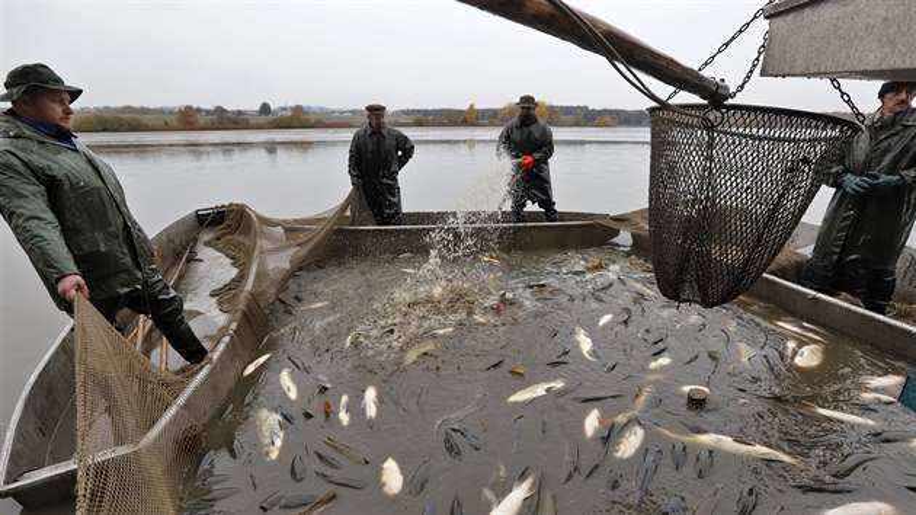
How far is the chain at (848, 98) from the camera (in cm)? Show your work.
Opposite edges: (830, 78), (864, 123)
True size ≈ 36.4 cm
Apparent size = √((864 − 830)² + (123 − 78)²) = 56 px
Focal length ≈ 470 px
Distance = focal length × true size ÷ apparent size = 470 × 36.4 ÷ 56 = 305.5 cm
